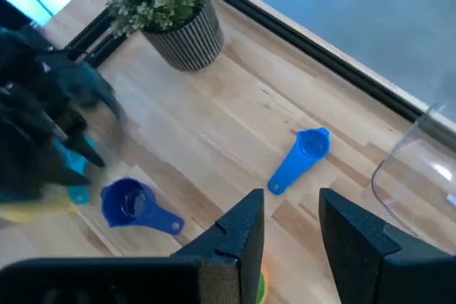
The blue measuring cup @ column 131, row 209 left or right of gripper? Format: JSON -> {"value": "left"}
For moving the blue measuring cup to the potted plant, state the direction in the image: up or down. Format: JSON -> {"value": "up"}
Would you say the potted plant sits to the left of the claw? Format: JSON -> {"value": true}
